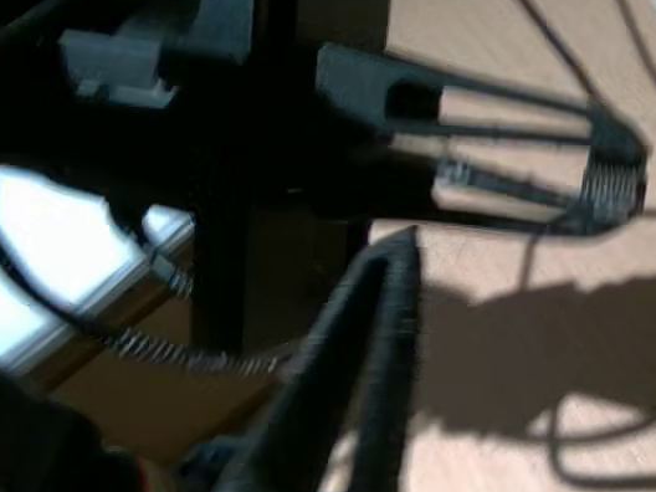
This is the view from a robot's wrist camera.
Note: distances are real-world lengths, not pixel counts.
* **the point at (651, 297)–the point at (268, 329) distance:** 24.9 centimeters
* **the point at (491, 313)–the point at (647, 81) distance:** 17.0 centimeters
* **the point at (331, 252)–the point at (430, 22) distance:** 46.4 centimeters
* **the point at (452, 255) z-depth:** 49.2 centimeters
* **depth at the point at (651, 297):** 38.1 centimeters
